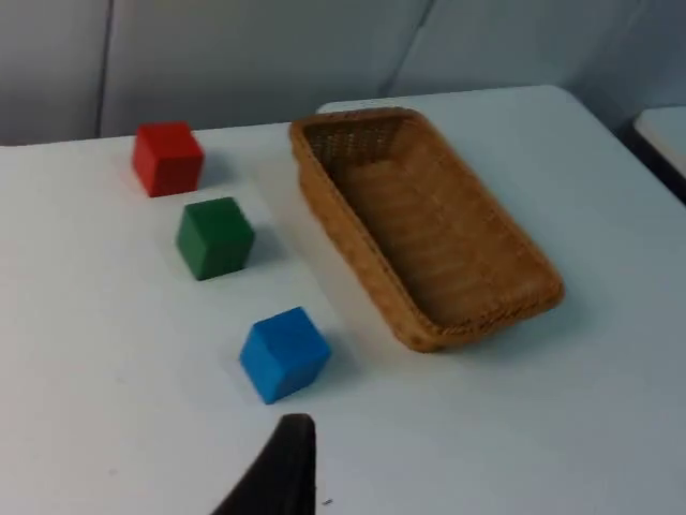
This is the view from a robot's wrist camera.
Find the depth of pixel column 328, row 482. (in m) Somewhere near 0.514 metres.
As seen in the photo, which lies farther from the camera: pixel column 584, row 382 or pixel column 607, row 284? It's pixel column 607, row 284.
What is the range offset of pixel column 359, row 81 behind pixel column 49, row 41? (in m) Pixel column 359, row 81 is 0.257 metres farther back.
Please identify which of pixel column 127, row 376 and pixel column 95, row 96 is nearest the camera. The nearer one is pixel column 127, row 376.
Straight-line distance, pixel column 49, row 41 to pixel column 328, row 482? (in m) It's about 0.501 metres.
